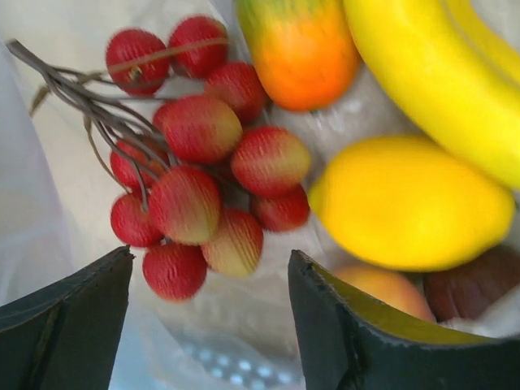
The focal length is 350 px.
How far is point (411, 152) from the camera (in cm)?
16.0
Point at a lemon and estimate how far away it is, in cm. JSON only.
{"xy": [407, 203], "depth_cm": 15.9}
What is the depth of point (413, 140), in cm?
16.5
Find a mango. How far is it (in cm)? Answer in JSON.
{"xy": [297, 49], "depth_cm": 16.4}
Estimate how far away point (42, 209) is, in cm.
31.7
